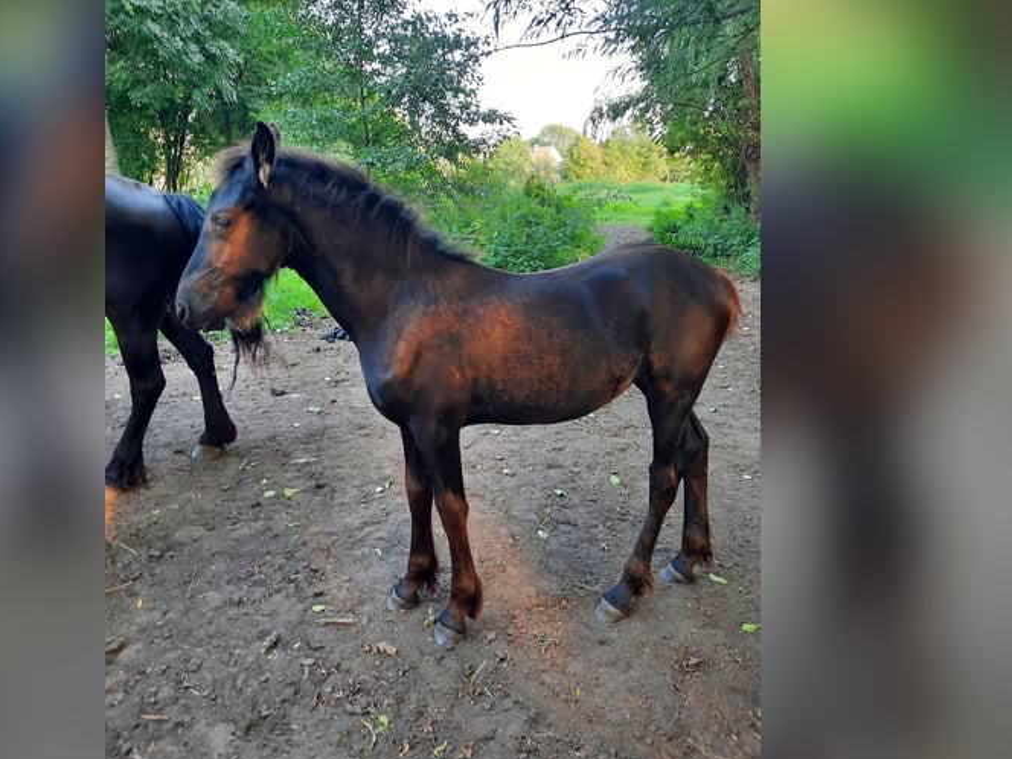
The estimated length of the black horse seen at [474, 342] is 1.52 m.
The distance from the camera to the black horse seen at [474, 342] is 1.69 m.
